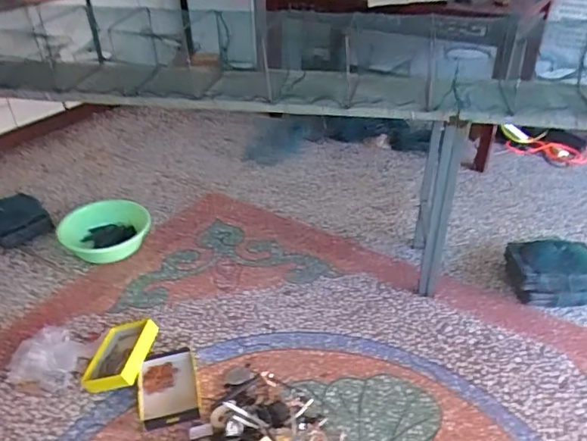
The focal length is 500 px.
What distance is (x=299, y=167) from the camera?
2.179m

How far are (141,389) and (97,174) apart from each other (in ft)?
3.592

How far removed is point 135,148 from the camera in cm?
220.0

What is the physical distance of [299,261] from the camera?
1.800 m

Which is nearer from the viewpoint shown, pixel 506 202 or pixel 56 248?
pixel 56 248

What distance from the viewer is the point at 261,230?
190.0cm

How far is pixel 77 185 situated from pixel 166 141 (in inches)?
16.34

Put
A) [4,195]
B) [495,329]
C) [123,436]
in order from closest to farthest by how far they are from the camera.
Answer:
[123,436], [495,329], [4,195]

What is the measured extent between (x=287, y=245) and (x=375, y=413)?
0.735 meters

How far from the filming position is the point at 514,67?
82.08 inches

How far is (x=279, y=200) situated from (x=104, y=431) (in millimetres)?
1071

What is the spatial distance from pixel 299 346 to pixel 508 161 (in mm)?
1588

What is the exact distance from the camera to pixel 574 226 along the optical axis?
6.703 feet

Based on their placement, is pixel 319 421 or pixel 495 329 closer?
pixel 319 421

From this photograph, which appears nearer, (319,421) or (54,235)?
(319,421)

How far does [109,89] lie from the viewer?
1.257 meters

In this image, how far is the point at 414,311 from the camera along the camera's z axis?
1637mm

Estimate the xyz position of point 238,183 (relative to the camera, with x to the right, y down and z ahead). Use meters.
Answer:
(-0.231, -0.155, 2.114)

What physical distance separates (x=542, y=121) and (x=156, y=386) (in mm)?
1298

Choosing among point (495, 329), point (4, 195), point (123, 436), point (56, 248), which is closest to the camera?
point (123, 436)

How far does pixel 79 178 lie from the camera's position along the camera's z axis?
2.108m

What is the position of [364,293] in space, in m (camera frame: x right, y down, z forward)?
(0.241, 0.246, 1.688)

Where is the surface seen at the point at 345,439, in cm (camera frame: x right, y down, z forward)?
(13.0, 54.9, 126.3)
